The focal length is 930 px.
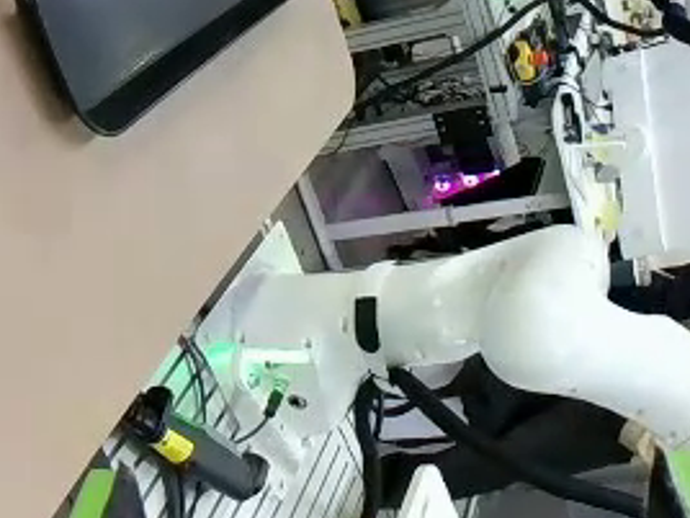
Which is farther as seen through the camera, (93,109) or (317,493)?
(317,493)

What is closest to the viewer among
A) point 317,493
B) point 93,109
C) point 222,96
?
point 93,109

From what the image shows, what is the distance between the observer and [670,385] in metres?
0.838

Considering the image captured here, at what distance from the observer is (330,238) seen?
2918 millimetres

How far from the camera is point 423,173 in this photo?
341.3 centimetres

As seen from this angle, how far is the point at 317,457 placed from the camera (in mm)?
1162

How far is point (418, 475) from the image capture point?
4.301ft

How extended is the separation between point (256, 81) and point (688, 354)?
0.483m

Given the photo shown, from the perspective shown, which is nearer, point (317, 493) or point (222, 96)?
point (222, 96)

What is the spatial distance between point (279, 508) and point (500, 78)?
1.578 m

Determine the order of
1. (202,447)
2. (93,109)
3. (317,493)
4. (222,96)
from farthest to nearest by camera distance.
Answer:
(317,493) > (202,447) > (222,96) > (93,109)

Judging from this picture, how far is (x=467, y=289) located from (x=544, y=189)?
1721mm

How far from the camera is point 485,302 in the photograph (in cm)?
90.6

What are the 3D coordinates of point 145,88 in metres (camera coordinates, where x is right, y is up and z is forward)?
(-0.147, 0.122, 0.663)

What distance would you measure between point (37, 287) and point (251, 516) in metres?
0.525

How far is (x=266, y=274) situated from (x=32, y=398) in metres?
0.519

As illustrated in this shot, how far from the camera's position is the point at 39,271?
0.574 meters

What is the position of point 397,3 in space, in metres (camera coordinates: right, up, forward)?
(0.153, 0.783, 2.798)

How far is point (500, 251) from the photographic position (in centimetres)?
95.4

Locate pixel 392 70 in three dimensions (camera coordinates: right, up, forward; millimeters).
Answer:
(132, 542, 2660)

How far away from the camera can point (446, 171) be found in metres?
3.330

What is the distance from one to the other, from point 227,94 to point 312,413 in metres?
0.405
